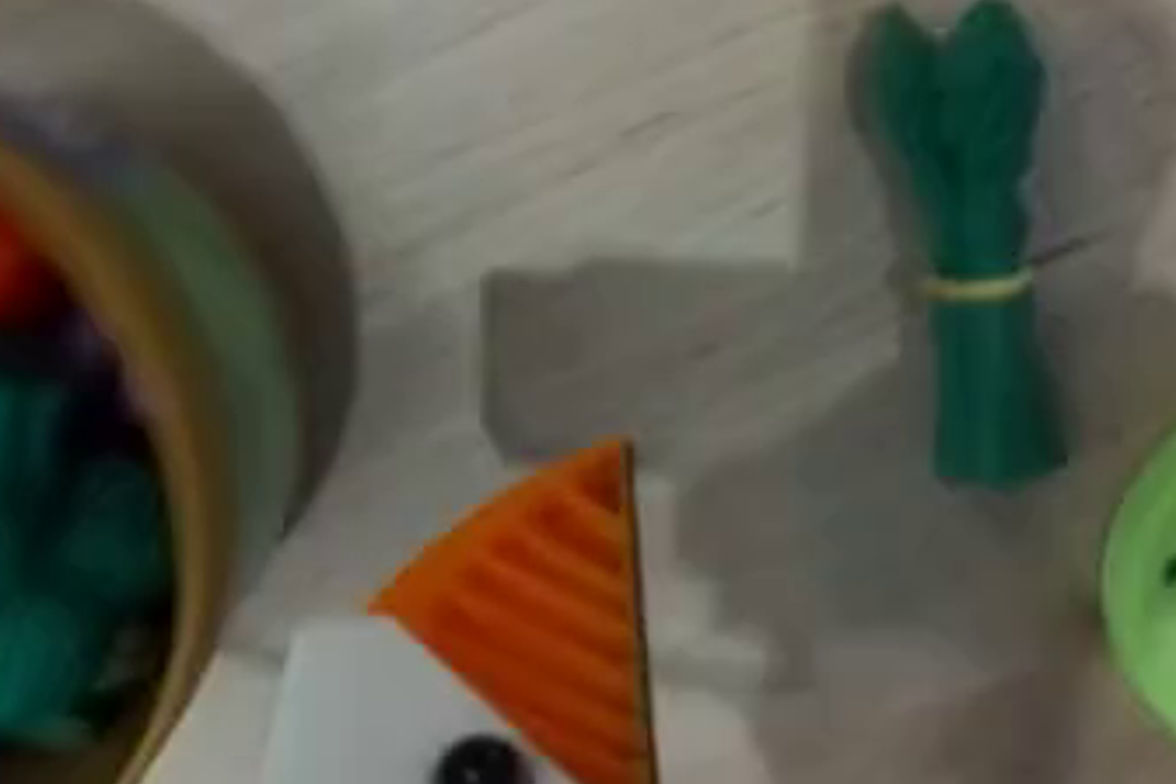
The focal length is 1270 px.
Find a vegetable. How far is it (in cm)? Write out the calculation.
Position in the image: (971, 232)
Edges: (948, 28), (974, 483)
Apparent span = sqrt((974 - 948)^2 + (483 - 28)^2) = 456 px
Real span ≈ 9.1 cm
Depth = focal length * real span / apparent span = 1270 * 9.1 / 456 = 25.3 cm
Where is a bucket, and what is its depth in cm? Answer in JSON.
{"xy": [222, 323], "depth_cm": 21.2}
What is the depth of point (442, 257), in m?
0.28
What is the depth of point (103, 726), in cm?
23.5
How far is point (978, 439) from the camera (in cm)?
26.4
